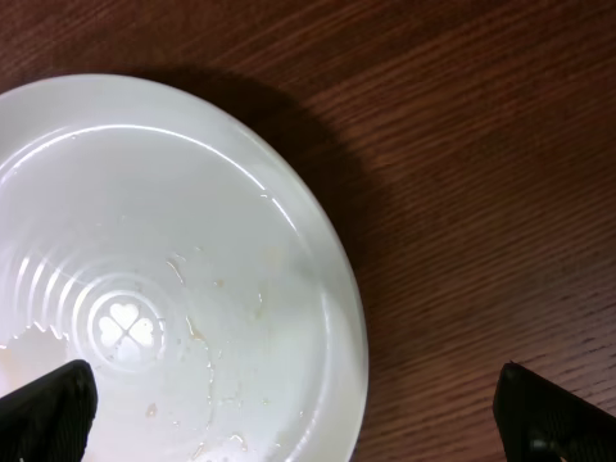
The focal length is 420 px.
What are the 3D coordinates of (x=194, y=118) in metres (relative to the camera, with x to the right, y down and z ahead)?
(-0.037, -0.037, 0.134)

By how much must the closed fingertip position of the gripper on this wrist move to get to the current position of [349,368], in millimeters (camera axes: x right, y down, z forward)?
(18, 14, 51)

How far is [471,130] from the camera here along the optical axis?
5.47 inches

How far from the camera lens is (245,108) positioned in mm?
147

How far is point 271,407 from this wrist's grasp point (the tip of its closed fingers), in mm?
69

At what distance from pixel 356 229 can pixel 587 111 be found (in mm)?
82

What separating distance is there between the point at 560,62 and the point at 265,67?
0.315ft

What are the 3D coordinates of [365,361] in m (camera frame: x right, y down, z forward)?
(0.019, 0.044, 0.142)

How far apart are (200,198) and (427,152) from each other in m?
0.080

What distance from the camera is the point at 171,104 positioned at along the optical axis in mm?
133

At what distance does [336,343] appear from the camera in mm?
149

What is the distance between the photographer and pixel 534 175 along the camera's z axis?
0.138 meters

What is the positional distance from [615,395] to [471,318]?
5.3 centimetres

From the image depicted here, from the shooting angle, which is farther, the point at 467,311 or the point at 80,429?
the point at 467,311

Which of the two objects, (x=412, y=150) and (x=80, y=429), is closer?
(x=80, y=429)

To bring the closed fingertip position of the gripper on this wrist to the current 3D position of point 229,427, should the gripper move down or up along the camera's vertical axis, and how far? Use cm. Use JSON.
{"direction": "down", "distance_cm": 4.0}

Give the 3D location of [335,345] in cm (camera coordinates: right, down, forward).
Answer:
(1.0, 4.1, 14.9)

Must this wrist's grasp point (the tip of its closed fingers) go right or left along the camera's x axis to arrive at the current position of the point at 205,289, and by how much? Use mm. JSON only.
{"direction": "left", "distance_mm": 34}

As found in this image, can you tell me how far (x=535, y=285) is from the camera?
5.58 inches

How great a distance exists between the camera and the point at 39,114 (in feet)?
0.460

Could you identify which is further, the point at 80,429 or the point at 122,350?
the point at 122,350

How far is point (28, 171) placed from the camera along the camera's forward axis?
0.148 metres

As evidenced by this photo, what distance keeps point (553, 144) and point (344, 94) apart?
2.75 inches

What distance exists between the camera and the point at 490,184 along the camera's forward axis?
140mm

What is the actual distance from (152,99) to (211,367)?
3.84 inches
